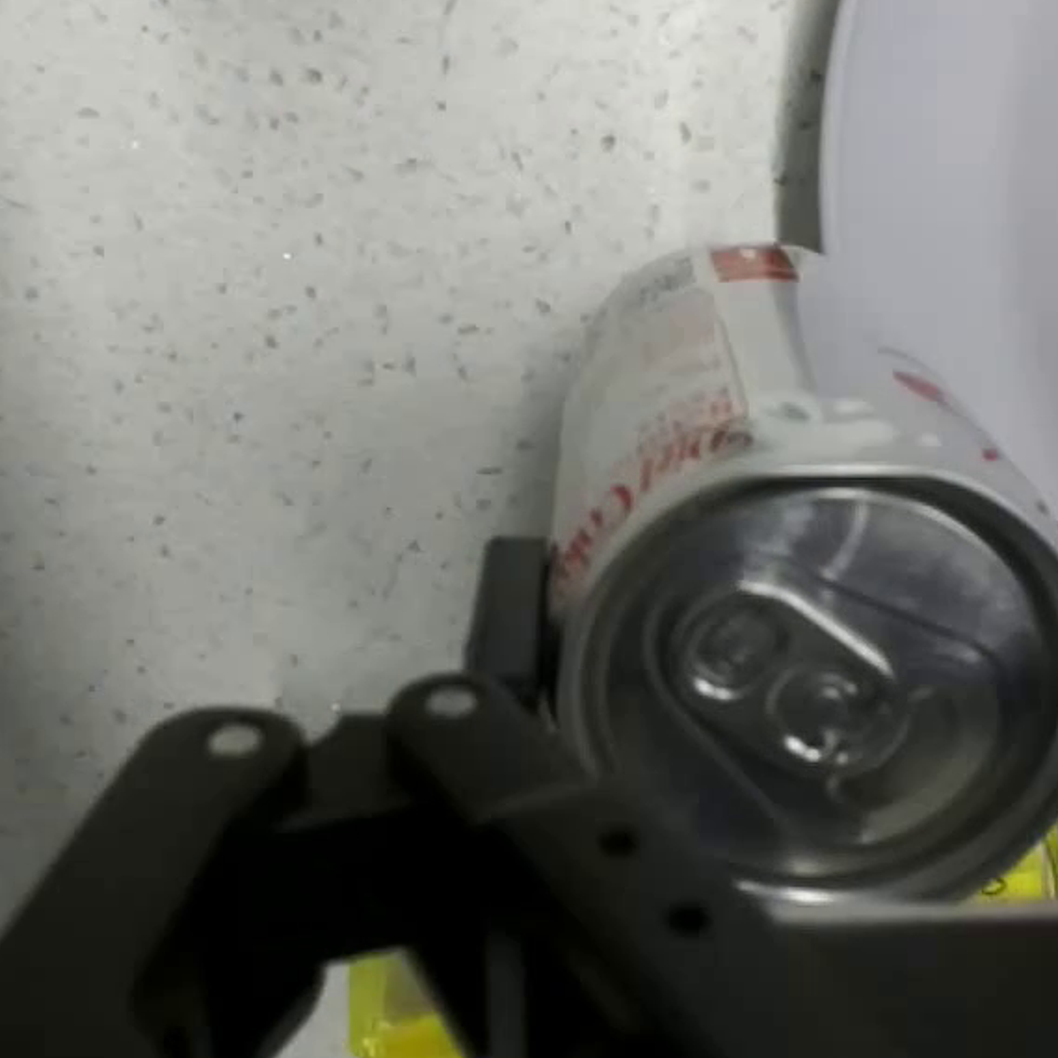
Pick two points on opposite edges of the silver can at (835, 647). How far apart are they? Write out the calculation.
True size: about 8.5 cm
Opposite edges: (578, 378), (1028, 849)
Size in pixels = sqrt((1028 - 578)^2 + (849 - 378)^2) = 651 px
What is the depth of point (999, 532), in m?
0.139
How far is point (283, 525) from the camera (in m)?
0.289
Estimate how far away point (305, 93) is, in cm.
25.6
